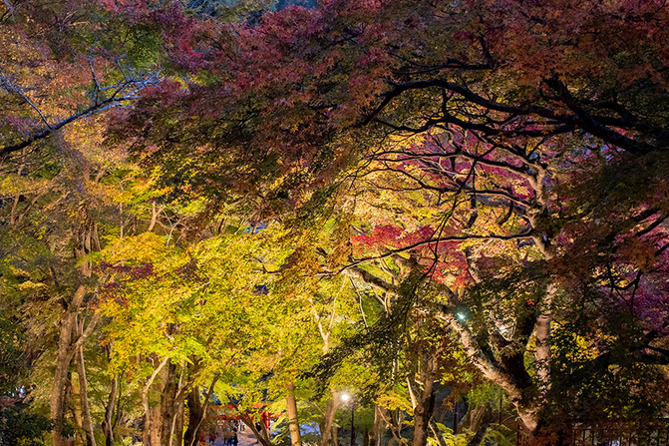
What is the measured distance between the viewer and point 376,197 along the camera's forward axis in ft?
39.3

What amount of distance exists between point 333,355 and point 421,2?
4.19 meters

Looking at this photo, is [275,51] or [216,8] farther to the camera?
[216,8]

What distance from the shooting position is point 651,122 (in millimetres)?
7023

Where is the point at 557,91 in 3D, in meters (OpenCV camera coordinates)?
(2.12, -1.26, 7.00)

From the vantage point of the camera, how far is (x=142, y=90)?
925 centimetres

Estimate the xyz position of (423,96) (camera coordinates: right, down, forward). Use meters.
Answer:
(0.96, -1.39, 7.83)

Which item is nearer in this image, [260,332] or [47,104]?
[47,104]

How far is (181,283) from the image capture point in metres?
13.2

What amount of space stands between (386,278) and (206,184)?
666 centimetres

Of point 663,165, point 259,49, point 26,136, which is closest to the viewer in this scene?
point 663,165

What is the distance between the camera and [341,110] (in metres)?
6.49

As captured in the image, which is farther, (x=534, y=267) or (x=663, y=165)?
(x=534, y=267)

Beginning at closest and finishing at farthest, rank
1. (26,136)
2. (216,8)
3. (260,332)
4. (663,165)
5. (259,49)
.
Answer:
(663,165)
(259,49)
(26,136)
(260,332)
(216,8)

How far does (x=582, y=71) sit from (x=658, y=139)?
2.99 feet

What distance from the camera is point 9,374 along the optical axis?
12068mm

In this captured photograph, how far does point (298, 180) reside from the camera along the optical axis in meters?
7.71

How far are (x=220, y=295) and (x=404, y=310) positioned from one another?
19.5 feet

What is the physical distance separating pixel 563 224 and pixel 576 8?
2.12 metres

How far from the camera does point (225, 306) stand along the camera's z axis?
13.7 meters

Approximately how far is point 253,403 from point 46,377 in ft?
19.8

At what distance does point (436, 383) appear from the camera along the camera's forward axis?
15290mm

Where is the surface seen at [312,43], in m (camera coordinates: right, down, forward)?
(-0.24, -1.85, 7.18)
